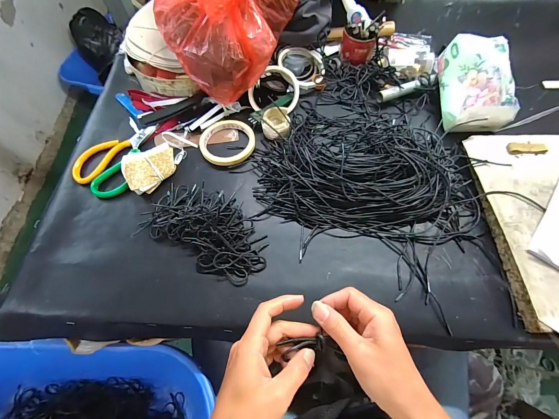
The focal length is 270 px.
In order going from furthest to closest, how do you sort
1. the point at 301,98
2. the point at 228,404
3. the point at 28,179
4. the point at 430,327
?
the point at 28,179
the point at 301,98
the point at 430,327
the point at 228,404

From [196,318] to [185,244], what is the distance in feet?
0.347

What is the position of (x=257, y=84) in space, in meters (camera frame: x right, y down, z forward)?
(-0.041, -0.229, 0.500)

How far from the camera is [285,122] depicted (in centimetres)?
46.7

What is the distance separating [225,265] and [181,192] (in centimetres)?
14.6

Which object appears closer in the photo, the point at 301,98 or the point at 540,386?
the point at 301,98

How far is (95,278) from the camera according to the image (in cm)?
38.8

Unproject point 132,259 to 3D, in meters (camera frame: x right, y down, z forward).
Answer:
(-0.214, 0.073, 0.399)

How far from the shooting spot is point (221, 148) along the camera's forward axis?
48.0cm

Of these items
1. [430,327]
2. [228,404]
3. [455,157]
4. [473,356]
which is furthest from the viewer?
[473,356]

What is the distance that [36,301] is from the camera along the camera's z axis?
0.370 metres

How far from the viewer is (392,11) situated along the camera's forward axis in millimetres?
551

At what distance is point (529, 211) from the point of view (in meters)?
0.389

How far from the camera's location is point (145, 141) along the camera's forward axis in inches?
18.94

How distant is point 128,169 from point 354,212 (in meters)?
0.355

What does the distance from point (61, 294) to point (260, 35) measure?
1.534 ft

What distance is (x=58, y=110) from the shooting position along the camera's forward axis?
1.357 meters

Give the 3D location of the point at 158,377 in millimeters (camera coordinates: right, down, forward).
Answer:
(-237, 330, 539)

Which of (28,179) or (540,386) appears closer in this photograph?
(540,386)

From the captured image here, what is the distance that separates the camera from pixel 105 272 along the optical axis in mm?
391

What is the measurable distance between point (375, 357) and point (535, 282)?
0.919 ft

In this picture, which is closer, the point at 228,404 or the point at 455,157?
the point at 228,404

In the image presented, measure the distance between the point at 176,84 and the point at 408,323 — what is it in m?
0.523
